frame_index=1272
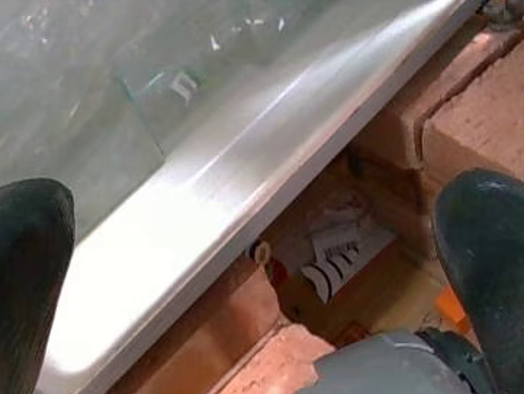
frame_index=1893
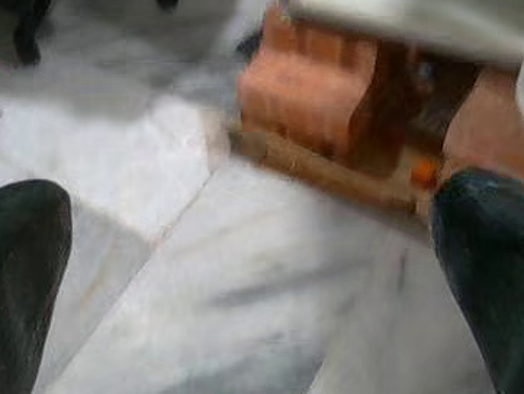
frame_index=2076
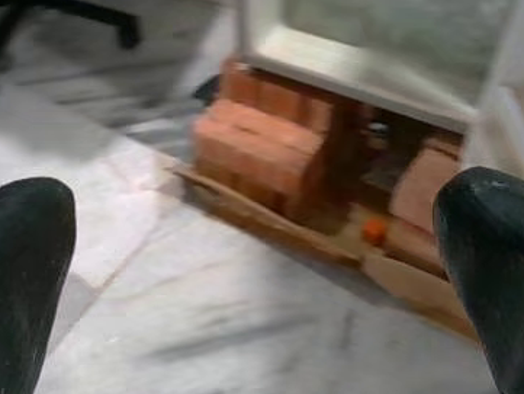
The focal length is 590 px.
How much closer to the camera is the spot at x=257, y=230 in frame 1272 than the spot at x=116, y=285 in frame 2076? 55.1 centimeters
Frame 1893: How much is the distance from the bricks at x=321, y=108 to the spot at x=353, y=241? Roughly 21.6 centimeters
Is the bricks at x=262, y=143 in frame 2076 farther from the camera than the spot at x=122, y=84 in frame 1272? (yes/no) Yes
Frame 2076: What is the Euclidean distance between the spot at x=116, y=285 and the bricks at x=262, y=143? Roughly 33.1 centimeters
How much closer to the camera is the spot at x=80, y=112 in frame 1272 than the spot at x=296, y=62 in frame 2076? 53.9 centimeters
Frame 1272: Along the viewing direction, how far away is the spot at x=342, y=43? Roughly 45.4 centimeters
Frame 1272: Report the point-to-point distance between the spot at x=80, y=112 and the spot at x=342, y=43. Roughly 20.8 centimeters
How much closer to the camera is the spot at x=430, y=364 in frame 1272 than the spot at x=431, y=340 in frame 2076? 65.7 centimeters
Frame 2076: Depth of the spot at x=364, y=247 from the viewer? Roughly 97.3 centimeters
